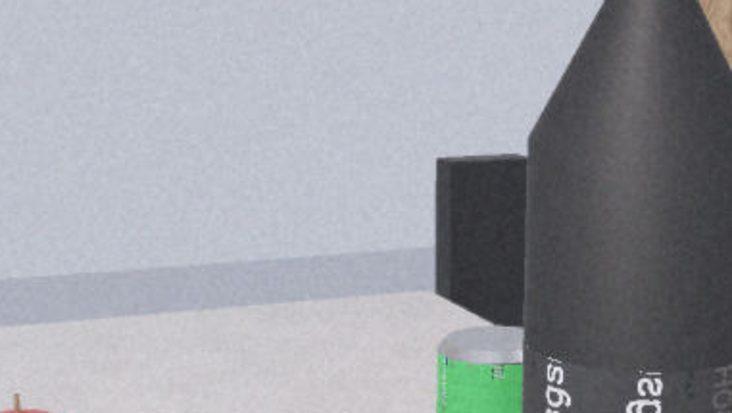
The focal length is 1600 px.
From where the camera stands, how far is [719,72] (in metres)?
0.568

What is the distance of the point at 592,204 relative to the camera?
0.560 meters

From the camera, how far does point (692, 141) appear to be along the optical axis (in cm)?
55.2

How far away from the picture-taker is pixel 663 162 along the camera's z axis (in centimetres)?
55.0

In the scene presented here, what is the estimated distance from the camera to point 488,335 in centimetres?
70.1
